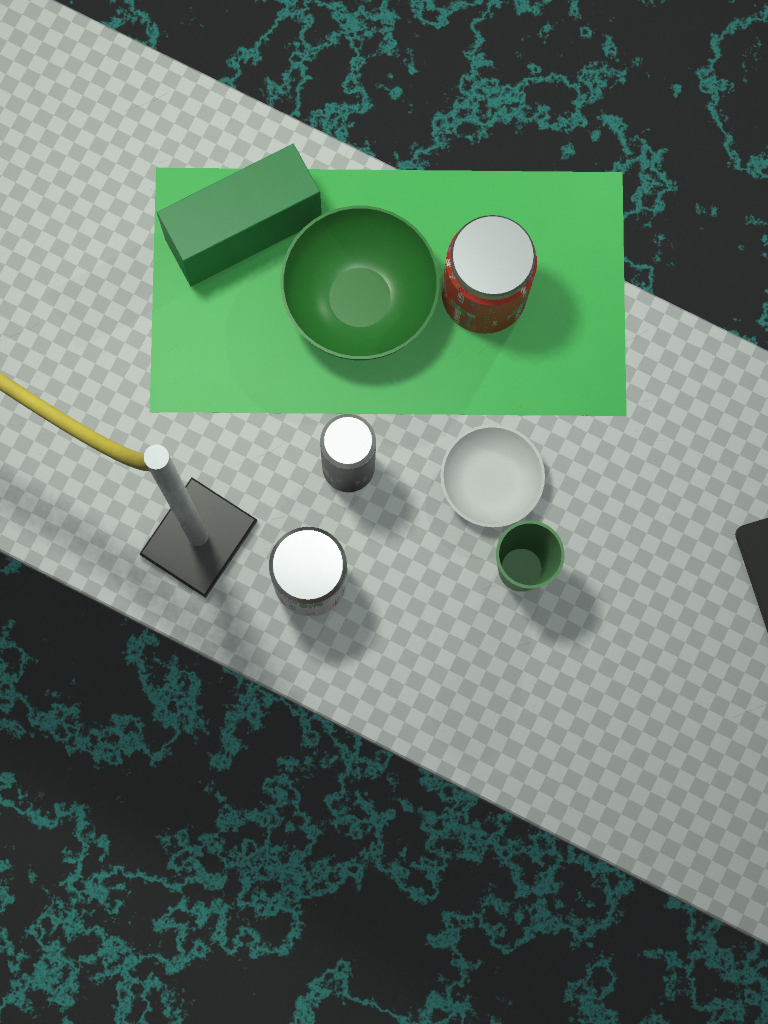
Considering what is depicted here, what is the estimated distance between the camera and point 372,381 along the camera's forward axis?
6.409 feet

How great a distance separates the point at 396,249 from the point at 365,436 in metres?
0.248

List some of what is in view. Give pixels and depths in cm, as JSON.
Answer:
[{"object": "block", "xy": [241, 214], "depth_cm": 188.7}, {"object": "bowl", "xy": [360, 282], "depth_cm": 196.6}]

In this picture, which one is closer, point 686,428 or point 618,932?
point 686,428

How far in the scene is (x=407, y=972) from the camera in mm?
2578

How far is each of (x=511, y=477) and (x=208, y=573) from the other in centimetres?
31.9

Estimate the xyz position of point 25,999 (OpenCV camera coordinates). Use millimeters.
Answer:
(-480, 652, 2565)

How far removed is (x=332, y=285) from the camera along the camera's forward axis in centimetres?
196.5

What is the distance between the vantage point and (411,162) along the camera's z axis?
2.768 m

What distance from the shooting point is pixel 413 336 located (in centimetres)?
190.0

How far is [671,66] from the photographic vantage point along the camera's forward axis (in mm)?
2798

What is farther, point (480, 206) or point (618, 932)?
point (618, 932)

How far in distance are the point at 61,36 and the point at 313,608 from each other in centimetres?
67.1

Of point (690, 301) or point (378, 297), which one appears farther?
point (690, 301)

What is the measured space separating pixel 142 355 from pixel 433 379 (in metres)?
0.298

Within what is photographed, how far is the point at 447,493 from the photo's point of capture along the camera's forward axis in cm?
191.1

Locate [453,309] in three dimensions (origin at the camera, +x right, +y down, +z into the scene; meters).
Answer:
(0.070, -0.203, 1.924)

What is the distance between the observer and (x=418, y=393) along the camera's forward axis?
195.2 cm
